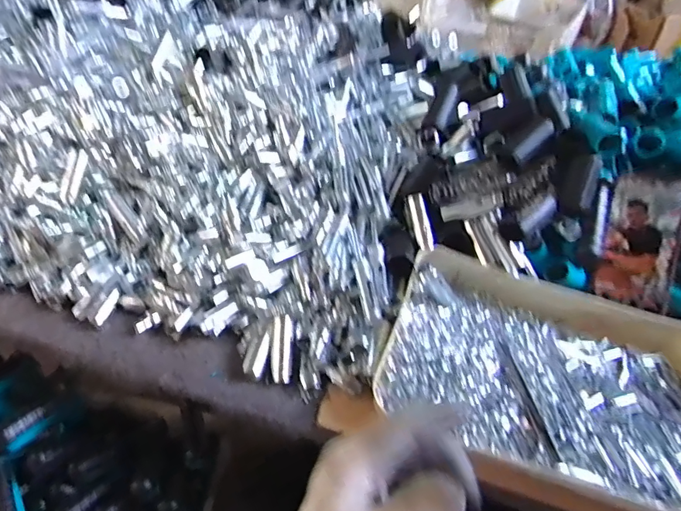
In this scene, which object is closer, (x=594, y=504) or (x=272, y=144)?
(x=594, y=504)

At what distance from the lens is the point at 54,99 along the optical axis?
0.639m

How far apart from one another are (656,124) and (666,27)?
2207mm

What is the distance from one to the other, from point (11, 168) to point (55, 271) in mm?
155

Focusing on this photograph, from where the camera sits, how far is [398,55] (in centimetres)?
78.3

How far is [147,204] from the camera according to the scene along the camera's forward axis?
576mm

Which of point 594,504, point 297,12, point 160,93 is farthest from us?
point 297,12

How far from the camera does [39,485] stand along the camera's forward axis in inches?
25.87

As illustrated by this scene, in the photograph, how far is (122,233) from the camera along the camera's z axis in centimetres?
57.5

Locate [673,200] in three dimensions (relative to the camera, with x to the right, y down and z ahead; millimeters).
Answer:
(370, -62, 558)

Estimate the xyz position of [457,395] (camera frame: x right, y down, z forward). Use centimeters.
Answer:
(11.4, 13.9, 47.2)

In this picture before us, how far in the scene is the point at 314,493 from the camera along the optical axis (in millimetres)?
275

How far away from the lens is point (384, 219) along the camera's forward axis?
592 millimetres

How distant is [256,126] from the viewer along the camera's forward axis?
0.634 metres

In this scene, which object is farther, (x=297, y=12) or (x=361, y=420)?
(x=297, y=12)

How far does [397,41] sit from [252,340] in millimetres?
556

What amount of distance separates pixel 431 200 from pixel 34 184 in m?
0.518

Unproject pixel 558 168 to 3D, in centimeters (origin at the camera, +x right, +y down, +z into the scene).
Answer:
(25.9, -10.5, 58.4)

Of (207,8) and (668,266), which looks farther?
(207,8)

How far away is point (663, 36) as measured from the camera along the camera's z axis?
2.321 metres

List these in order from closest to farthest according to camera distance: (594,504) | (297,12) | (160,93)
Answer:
(594,504) → (160,93) → (297,12)

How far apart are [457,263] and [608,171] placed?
19.7 centimetres

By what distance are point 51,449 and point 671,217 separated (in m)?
0.842
